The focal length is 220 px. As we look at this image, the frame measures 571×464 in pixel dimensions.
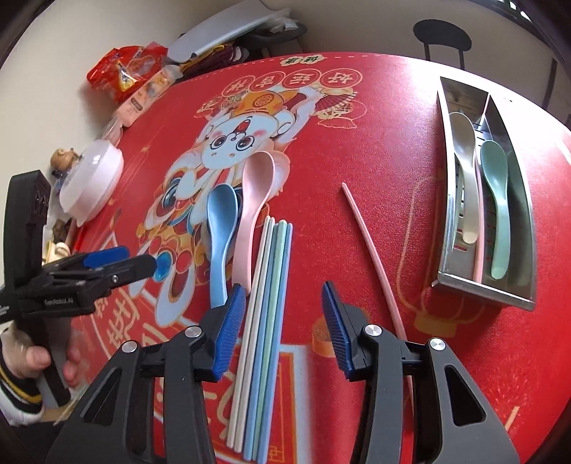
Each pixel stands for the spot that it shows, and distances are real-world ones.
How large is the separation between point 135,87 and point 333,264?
32.00 inches

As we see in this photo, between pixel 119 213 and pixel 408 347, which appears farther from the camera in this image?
pixel 119 213

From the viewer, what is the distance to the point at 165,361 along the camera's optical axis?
0.064m

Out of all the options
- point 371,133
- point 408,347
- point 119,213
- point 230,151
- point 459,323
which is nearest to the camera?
point 408,347

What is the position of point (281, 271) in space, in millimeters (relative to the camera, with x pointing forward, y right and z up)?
(181, 0, -28)

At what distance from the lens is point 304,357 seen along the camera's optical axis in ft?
0.493

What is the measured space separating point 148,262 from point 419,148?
279mm

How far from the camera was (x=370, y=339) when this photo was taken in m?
0.070

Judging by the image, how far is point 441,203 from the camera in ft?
0.525

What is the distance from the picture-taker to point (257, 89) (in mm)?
341

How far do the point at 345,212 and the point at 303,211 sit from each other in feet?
0.129

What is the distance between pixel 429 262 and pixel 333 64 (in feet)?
1.258

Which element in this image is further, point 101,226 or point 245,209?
point 101,226

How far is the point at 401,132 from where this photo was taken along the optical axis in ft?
0.670

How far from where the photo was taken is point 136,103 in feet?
1.750

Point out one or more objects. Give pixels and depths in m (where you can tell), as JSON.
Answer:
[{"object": "white lidded bowl", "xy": [90, 174]}, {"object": "pink spoon", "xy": [253, 200], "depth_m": 0.212}, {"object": "single pink chopstick", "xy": [371, 246], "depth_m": 0.164}, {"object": "steel utensil tray", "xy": [460, 281], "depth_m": 0.099}, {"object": "blue spoon", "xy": [220, 228], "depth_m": 0.210}, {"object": "red table", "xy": [374, 125], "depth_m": 0.220}]

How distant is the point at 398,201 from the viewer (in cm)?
17.6

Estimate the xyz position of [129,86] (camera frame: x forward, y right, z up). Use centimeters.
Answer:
(46.1, -49.6, 49.1)
